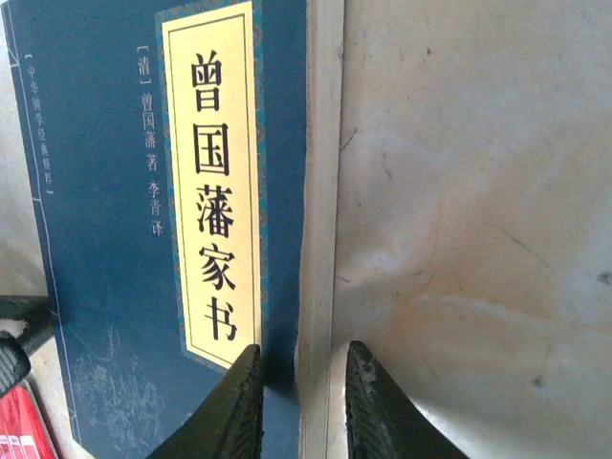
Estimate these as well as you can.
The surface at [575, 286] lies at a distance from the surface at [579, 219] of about 12 mm.
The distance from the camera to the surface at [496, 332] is 75 mm.
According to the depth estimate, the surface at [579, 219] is 64 mm from the camera.
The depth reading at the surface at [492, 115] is 67 mm.
